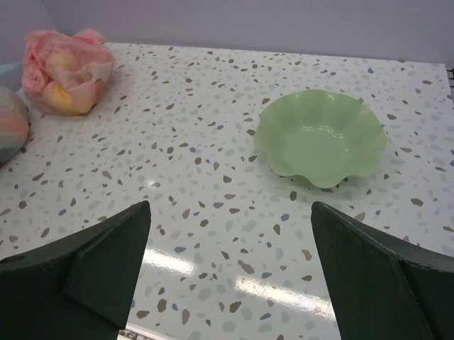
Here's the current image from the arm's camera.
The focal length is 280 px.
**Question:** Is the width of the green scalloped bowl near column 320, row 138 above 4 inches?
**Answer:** yep

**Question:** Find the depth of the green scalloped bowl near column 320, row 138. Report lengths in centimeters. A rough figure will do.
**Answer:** ~56 centimeters

